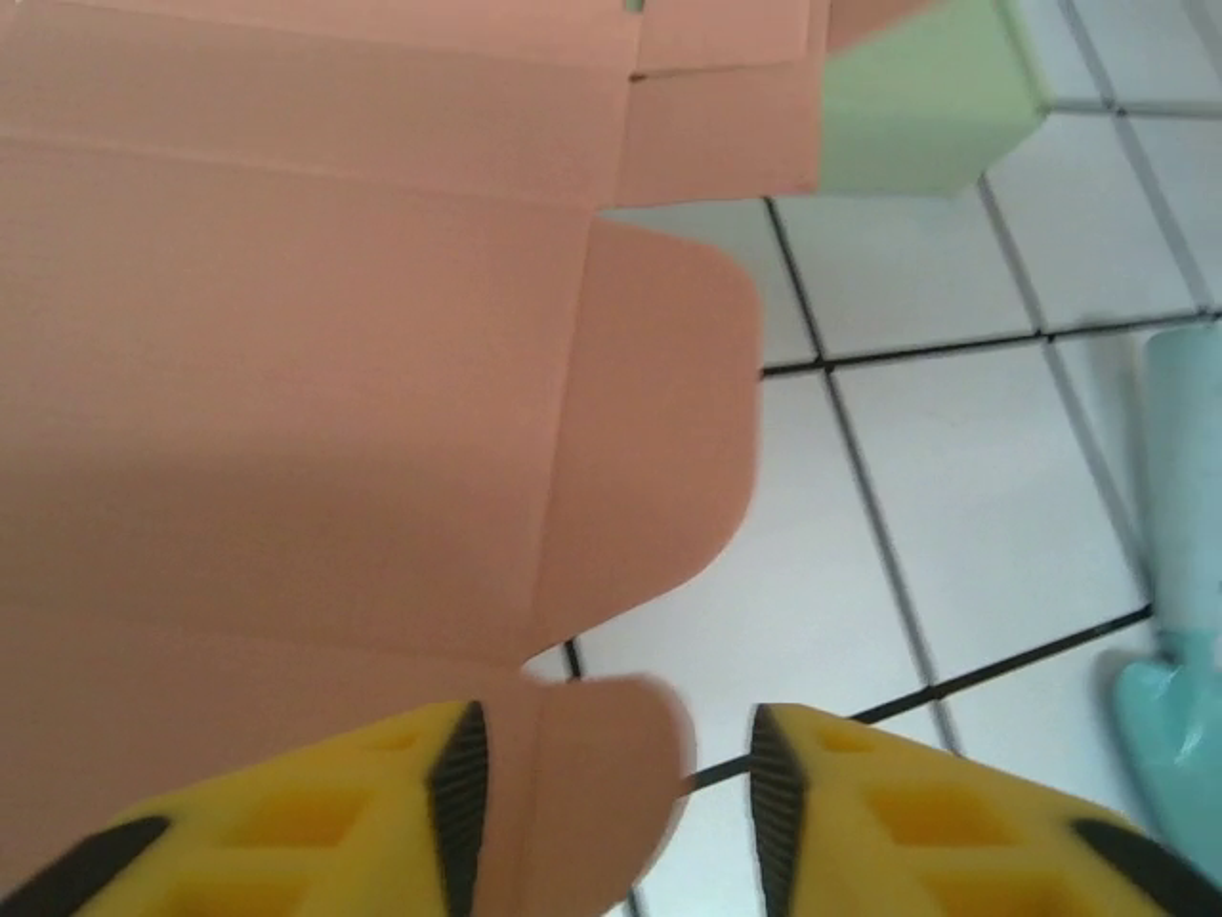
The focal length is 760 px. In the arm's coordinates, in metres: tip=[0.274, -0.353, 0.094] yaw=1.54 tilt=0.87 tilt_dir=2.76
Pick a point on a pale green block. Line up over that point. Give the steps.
Pale green block: at (927, 104)
Spot straight below the gripper: (475, 732)
Gap right in the image ≈ 0.118 m
Gap up in the image ≈ 0.180 m
Image right, in the arm's axes = (cos(yaw), sin(yaw)) = (cos(1.54), sin(1.54)) = (0.031, 1.000)
Image up, in the arm's axes = (-sin(yaw), cos(yaw)) = (-1.000, 0.031)
Move = gap right · image right + gap up · image up = 0.118 · (0.031, 1.000) + 0.180 · (-1.000, 0.031) = (-0.176, 0.124) m
Goal = tip + move = (0.274, -0.353) + (-0.176, 0.124) = (0.098, -0.229) m
Distance to move = √((-0.176)² + 0.124²) = 0.215 m
Lined up before the move (within 0.02 m)? 0.215 ≥ 0.02, so no
